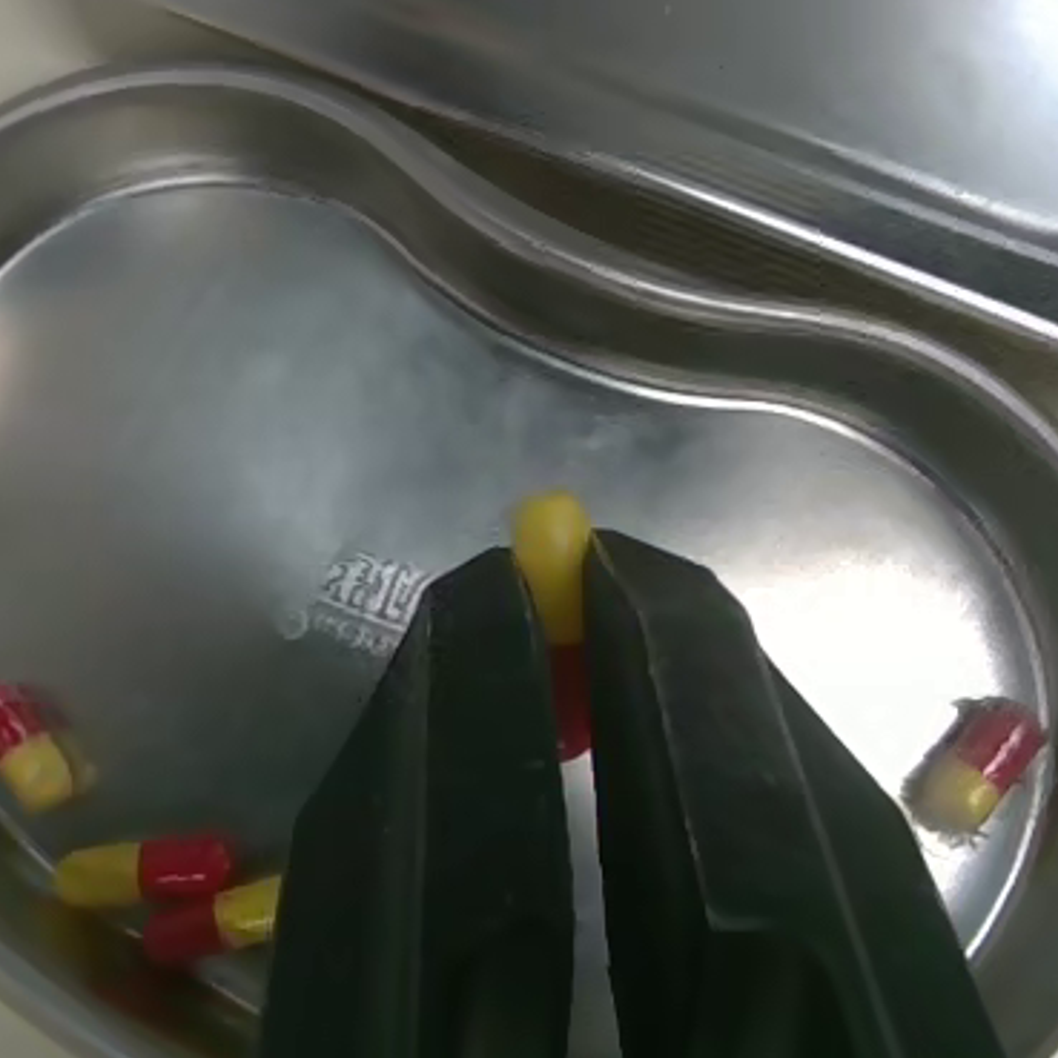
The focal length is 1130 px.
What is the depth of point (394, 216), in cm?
15.5
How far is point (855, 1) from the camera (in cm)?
16.9
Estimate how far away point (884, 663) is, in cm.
14.4
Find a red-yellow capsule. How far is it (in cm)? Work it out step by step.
Position in the image: (170, 867)
Edge pixels: (54, 882), (234, 861)
Size in the image = sqrt((234 - 54)**2 + (882 - 861)**2) = 181 px
Physical size ~ 2.2 cm
Depth = focal length * physical size / size in the image = 1130 * 2.2 / 181 = 13.7 cm
